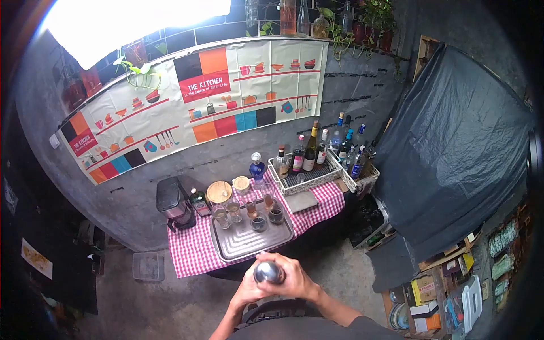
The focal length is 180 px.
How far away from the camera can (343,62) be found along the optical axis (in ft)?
2.516

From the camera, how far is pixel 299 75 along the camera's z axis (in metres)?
0.763

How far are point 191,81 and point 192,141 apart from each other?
0.311 m

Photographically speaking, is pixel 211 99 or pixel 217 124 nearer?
pixel 211 99

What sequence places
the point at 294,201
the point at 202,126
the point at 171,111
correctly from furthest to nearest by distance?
1. the point at 294,201
2. the point at 202,126
3. the point at 171,111

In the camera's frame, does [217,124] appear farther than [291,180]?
No

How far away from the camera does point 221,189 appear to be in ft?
3.242

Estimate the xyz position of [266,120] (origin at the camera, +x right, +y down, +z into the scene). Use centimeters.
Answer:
(-3.2, -26.3, 88.5)

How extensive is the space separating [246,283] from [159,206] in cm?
63.4

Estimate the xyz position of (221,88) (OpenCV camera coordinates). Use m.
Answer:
(-0.222, -0.357, 0.679)

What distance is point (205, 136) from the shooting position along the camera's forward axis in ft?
2.684

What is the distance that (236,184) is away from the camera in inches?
40.00

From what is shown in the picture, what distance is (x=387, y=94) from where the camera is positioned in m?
1.070

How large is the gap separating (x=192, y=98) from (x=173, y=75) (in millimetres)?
137

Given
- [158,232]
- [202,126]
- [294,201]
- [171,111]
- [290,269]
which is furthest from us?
[158,232]

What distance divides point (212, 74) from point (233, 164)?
546 mm

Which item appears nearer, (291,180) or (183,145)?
(183,145)

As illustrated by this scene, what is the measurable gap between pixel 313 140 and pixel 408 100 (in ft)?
2.328

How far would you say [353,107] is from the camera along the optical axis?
106.0cm

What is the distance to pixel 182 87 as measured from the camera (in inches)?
23.51

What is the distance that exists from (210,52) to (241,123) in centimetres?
39.1

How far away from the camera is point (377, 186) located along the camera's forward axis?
115.4 centimetres

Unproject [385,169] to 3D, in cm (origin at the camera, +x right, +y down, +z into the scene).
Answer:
(79.0, -1.0, 103.6)
